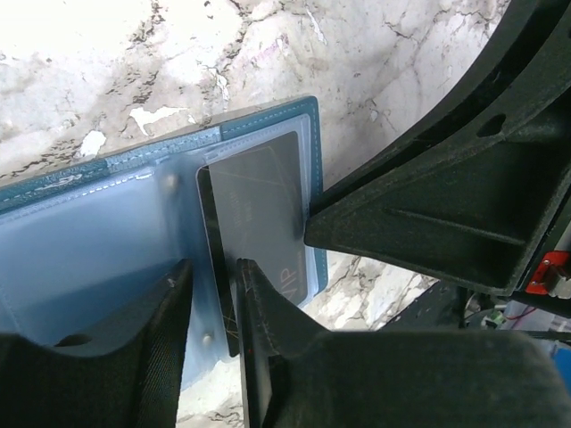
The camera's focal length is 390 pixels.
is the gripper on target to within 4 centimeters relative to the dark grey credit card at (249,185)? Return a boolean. True
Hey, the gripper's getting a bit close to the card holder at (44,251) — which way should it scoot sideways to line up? Left.
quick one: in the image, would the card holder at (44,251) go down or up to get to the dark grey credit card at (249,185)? Up.
